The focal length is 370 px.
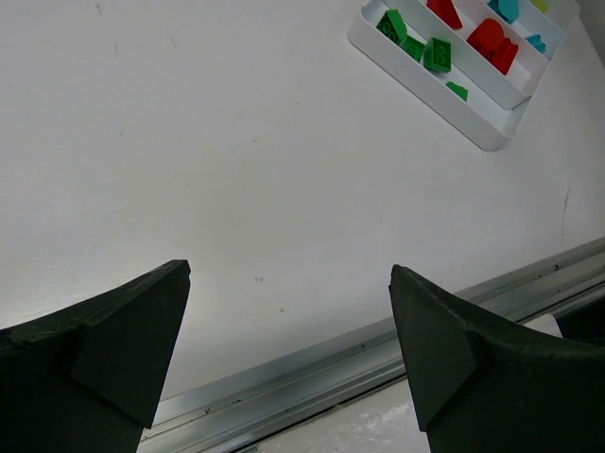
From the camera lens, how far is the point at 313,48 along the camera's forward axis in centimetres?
48.5

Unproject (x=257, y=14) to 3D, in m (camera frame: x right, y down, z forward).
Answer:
(-0.058, -0.277, 0.474)

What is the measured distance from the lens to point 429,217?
1.542ft

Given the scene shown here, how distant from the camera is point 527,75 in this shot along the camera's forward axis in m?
0.585

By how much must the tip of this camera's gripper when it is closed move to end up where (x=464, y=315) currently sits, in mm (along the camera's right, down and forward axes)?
(46, 4, -59)

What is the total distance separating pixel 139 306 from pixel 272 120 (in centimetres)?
36.9

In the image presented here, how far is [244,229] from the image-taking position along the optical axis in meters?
0.399

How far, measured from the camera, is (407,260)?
1.465 ft

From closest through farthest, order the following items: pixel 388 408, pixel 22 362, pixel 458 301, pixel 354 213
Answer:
pixel 22 362
pixel 458 301
pixel 388 408
pixel 354 213

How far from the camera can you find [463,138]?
20.43 inches

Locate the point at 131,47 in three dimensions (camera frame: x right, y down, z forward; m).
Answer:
(-0.193, -0.206, 0.415)

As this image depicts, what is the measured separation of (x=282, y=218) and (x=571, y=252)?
42.8 centimetres

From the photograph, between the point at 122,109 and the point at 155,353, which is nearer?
the point at 155,353

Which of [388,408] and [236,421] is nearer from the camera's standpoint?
[236,421]

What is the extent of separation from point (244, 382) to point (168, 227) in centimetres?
17.3

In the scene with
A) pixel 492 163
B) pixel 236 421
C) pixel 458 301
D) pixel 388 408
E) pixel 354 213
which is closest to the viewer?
pixel 458 301

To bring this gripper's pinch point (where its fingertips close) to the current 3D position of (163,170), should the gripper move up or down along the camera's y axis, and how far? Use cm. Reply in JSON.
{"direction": "up", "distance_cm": 8.0}

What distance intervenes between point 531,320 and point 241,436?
15.10 inches

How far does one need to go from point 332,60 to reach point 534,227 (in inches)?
14.27

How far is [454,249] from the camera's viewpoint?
469 millimetres

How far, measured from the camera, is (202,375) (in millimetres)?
354

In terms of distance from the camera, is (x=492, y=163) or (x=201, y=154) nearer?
(x=201, y=154)

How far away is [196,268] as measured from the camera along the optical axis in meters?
0.376

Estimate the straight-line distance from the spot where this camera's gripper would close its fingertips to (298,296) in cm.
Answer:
25.5

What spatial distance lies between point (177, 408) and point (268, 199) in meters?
0.227

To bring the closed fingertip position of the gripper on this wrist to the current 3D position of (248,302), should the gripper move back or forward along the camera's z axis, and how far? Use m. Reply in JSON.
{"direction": "forward", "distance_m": 0.233}

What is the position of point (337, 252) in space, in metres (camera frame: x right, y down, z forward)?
(0.039, 0.026, 0.423)
